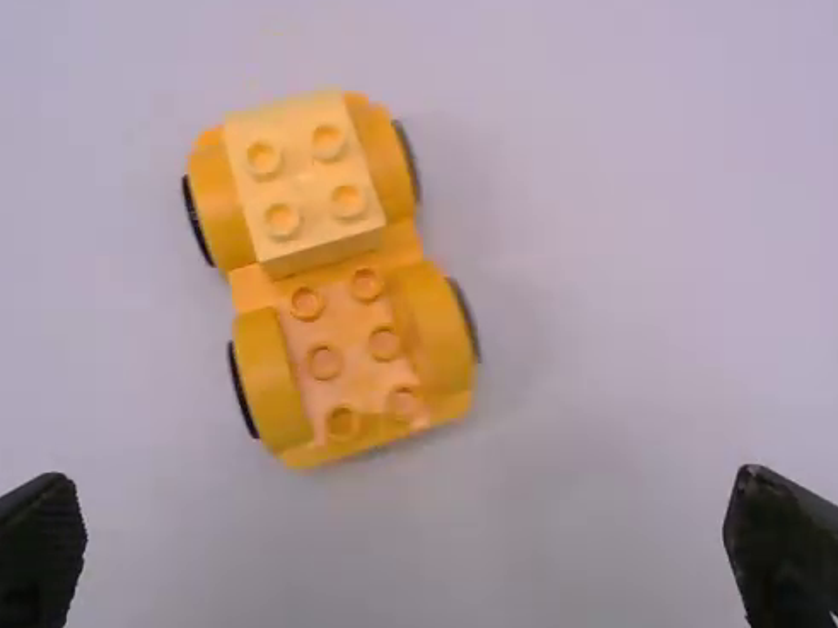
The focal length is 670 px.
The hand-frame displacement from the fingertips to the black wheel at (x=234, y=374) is 41 millimeters to the left, 25 millimeters down and 67 millimeters forward.
